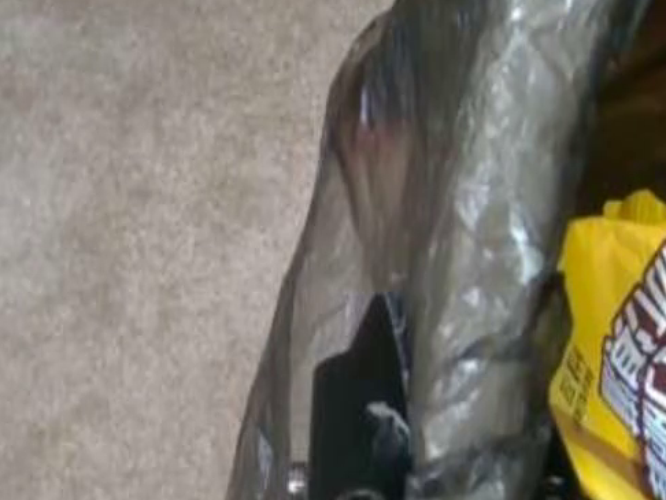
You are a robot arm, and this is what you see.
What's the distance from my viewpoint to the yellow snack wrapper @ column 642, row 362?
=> 17.4 cm
